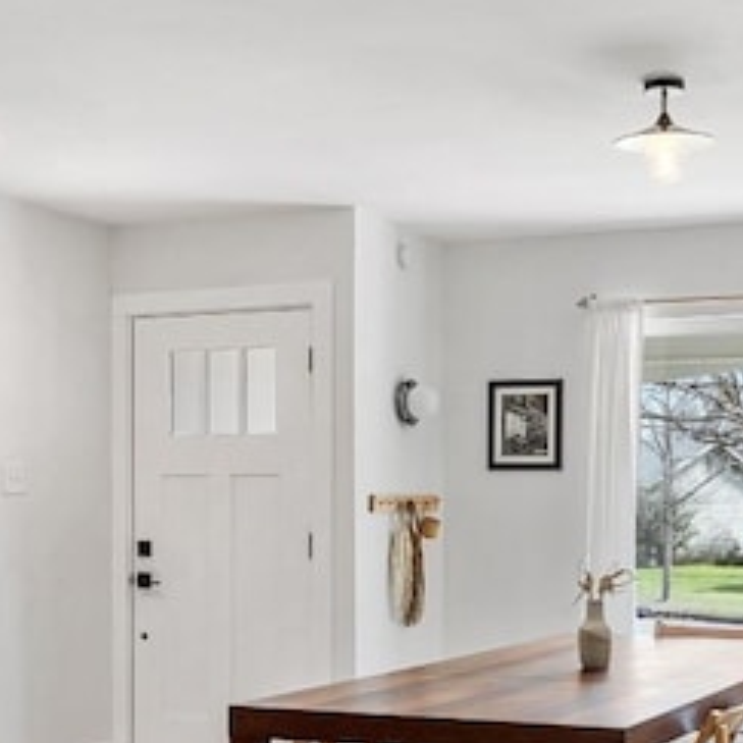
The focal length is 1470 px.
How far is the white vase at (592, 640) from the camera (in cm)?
392.0
